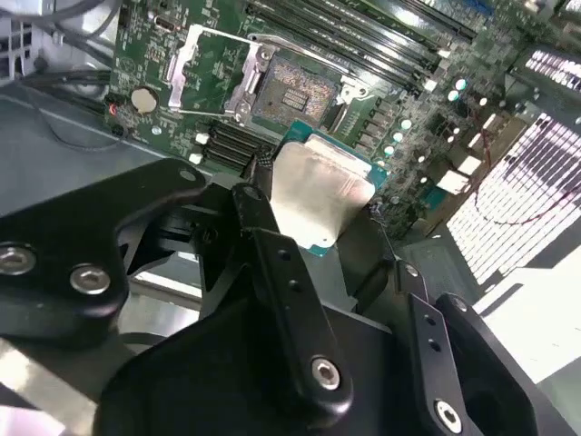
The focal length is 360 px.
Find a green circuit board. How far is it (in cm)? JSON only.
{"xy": [468, 41], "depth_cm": 25.7}
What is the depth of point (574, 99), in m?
0.220
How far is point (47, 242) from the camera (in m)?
0.062
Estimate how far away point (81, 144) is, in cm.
28.6
